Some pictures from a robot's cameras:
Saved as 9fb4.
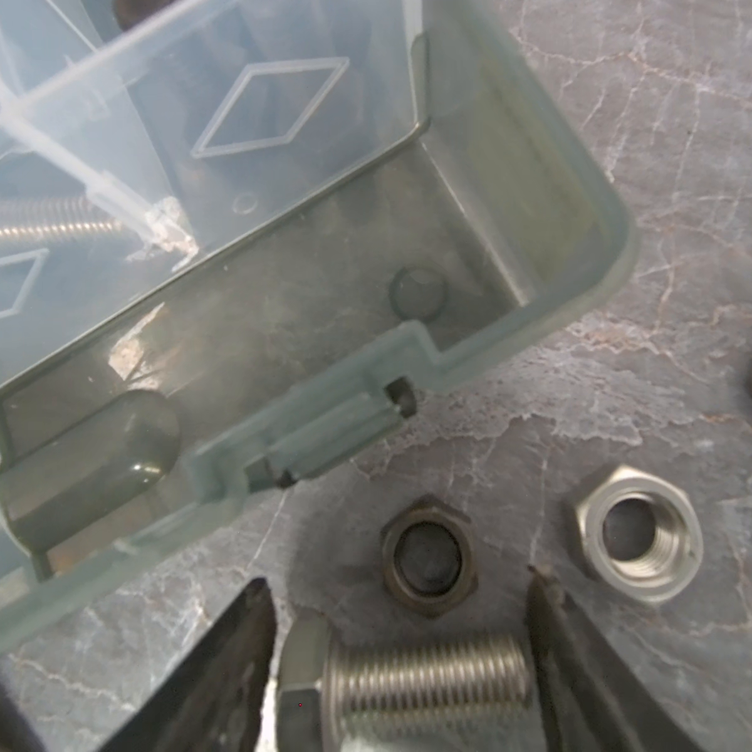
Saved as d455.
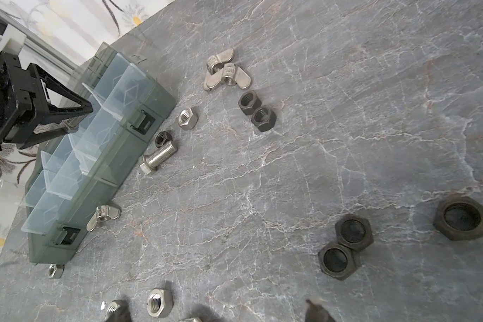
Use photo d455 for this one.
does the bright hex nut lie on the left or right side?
Left

